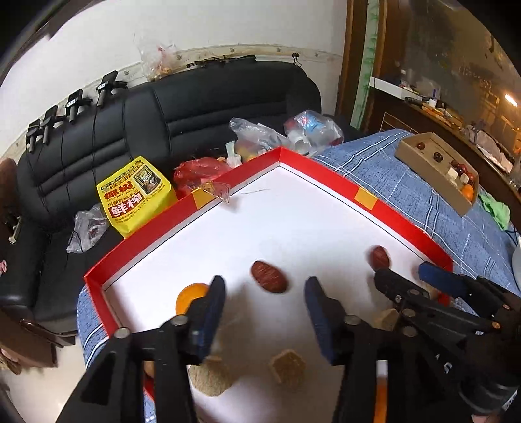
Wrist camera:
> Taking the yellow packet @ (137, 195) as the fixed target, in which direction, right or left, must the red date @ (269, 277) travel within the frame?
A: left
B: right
A
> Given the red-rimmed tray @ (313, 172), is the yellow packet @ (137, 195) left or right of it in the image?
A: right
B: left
B
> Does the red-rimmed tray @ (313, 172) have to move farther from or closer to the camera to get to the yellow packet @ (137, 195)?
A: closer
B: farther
B
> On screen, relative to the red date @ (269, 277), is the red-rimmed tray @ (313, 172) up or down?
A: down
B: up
B
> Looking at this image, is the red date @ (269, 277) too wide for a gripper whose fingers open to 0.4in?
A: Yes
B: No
A
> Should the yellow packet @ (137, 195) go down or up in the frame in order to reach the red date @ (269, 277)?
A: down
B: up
A
